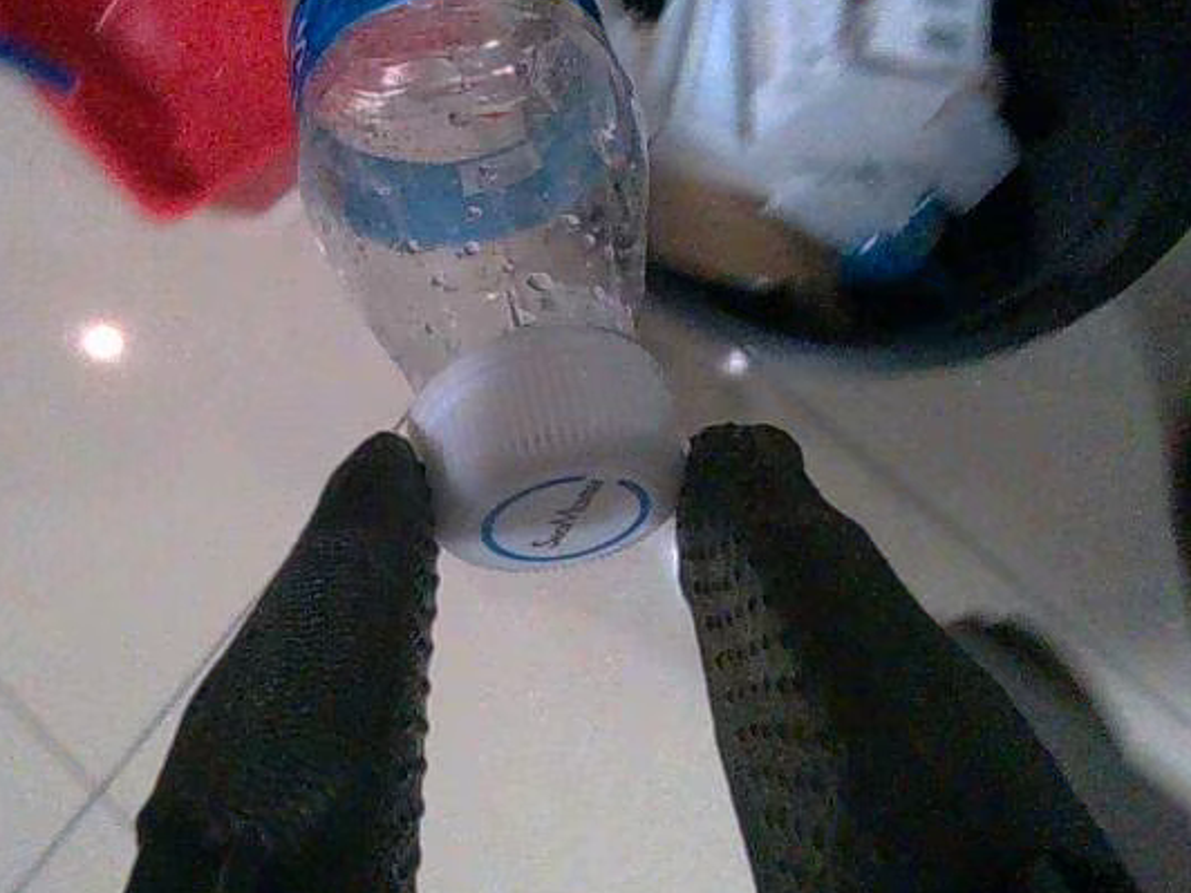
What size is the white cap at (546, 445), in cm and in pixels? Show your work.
Real size: about 2.6 cm
Edges: (428, 474), (672, 415)
Size in the image = sqrt((672 - 428)^2 + (474 - 415)^2) = 251 px
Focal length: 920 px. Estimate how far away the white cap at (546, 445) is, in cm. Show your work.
Depth = focal length * real size / size in the image = 920 * 2.6 / 251 = 9.5 cm
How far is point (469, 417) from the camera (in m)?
0.095
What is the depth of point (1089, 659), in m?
0.551
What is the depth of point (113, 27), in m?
0.649
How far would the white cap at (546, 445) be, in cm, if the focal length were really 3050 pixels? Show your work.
Depth = focal length * real size / size in the image = 3050 * 2.6 / 251 = 31.6 cm
